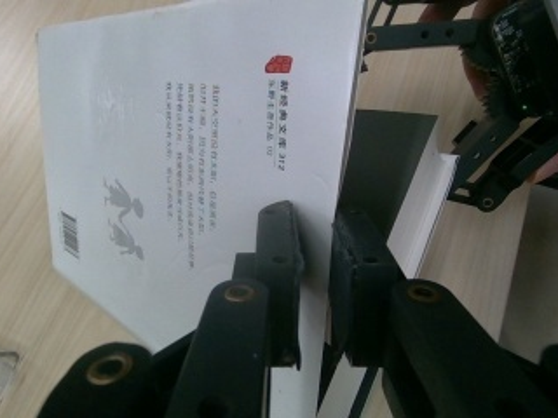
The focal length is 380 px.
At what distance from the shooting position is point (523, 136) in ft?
0.60

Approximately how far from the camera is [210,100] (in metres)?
0.14

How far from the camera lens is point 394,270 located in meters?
0.08

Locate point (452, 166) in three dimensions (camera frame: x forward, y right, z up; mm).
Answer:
(177, 81, 20)

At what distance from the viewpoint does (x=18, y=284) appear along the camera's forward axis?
281 mm

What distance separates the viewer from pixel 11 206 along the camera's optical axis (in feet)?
0.99

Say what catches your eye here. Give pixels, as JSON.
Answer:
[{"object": "dark cover", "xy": [393, 157]}, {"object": "barcode", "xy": [70, 234]}]

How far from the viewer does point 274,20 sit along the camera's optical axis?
10.7 centimetres

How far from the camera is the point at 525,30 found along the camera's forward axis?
0.519ft

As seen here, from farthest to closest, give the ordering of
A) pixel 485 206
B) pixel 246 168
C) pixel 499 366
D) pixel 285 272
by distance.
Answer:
pixel 485 206
pixel 246 168
pixel 285 272
pixel 499 366

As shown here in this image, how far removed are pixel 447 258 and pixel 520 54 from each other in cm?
14.2

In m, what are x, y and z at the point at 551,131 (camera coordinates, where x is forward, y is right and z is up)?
(0.174, 0.125, 0.036)

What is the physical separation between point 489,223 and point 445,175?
0.12 metres

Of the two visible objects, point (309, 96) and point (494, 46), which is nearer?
point (309, 96)

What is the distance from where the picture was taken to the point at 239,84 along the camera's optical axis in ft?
0.41

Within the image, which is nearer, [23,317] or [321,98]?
[321,98]

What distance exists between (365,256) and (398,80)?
0.874ft

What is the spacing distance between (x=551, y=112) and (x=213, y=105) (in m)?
0.15
